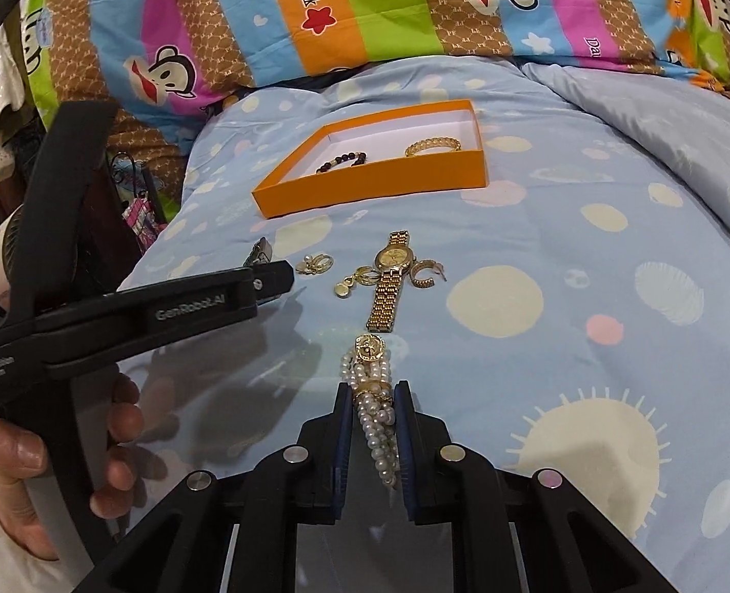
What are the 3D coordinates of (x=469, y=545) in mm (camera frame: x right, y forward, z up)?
(19, 42, -45)

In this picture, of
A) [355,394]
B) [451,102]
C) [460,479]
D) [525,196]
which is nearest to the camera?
[460,479]

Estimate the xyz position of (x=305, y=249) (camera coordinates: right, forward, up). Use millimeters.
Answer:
(-44, 229, 34)

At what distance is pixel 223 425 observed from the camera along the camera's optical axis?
14.3cm

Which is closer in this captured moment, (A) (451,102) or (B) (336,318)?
(B) (336,318)

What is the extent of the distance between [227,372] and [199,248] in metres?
0.20

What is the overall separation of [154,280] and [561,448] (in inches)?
15.33

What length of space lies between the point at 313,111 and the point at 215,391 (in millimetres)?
561

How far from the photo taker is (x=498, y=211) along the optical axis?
0.19m

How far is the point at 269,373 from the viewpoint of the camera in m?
0.16

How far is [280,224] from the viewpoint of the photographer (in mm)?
275

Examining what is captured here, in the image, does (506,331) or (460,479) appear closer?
(460,479)

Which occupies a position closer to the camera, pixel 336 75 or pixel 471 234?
pixel 471 234

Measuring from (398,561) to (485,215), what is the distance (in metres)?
0.20

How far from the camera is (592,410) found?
0.09m

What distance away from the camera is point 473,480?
0.06 metres

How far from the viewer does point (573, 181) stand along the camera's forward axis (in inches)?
7.80

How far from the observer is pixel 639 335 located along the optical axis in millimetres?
104

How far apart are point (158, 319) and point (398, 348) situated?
10.1 cm

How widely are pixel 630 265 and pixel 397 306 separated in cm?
13.6

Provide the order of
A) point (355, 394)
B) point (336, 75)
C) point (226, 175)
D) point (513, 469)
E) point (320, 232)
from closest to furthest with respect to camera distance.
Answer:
point (513, 469) < point (355, 394) < point (320, 232) < point (226, 175) < point (336, 75)

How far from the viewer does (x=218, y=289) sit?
10.5cm

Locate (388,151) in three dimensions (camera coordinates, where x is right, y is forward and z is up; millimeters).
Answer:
(25, 331, 162)
